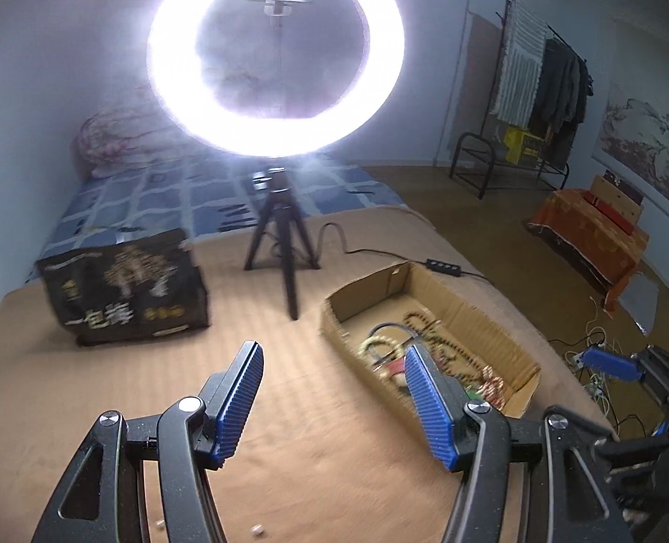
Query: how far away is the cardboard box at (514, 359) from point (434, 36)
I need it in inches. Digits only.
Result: 79.0
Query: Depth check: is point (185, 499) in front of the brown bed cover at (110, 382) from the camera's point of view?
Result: yes
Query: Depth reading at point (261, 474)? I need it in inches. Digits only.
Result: 9.1
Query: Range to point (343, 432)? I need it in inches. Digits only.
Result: 11.0
